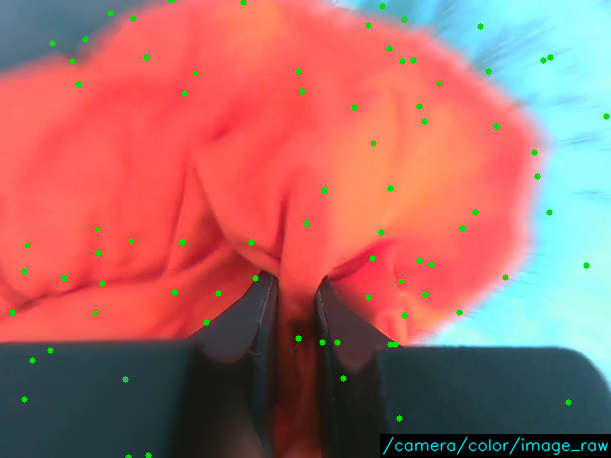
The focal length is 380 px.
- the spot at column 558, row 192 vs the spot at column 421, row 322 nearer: The spot at column 421, row 322.
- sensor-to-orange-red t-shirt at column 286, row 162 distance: 14.8 centimetres.
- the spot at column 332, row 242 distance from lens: 13.8 centimetres.
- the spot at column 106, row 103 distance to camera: 16.5 centimetres.
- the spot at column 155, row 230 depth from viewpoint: 16.8 centimetres.
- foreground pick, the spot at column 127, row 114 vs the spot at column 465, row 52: The spot at column 127, row 114.
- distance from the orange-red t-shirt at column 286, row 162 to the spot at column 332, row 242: 3.7 centimetres.
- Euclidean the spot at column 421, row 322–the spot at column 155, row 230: 12.7 centimetres.
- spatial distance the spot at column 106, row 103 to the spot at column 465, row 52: 17.9 centimetres.
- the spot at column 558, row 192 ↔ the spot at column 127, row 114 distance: 22.7 centimetres.
